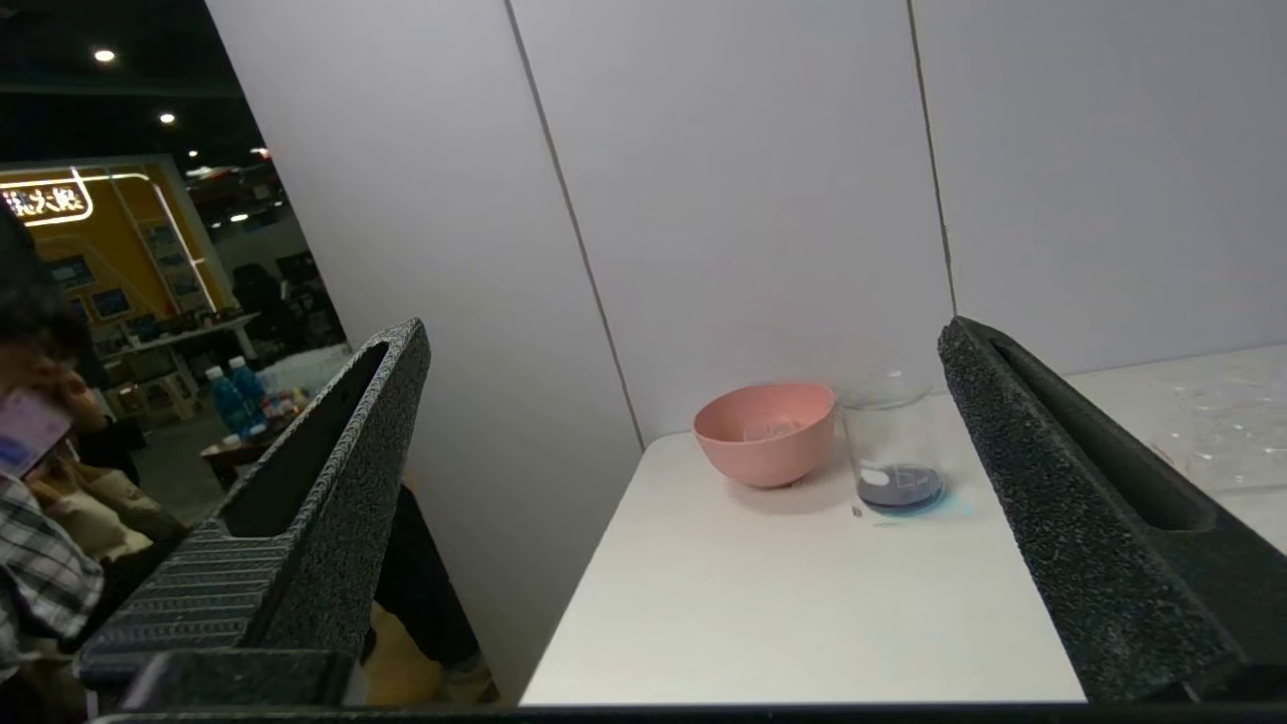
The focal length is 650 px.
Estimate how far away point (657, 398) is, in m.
0.850
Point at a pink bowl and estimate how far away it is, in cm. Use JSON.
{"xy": [761, 408], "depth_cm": 73.1}
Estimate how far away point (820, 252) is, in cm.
73.0
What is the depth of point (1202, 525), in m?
0.073
